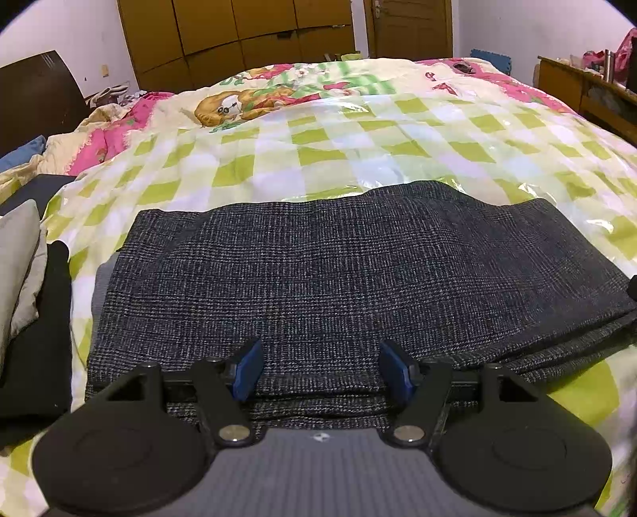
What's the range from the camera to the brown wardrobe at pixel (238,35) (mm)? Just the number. 1476
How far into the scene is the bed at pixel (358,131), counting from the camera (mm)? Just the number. 400
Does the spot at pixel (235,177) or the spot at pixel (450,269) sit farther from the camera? spot at pixel (235,177)
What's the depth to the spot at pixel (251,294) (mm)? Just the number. 172
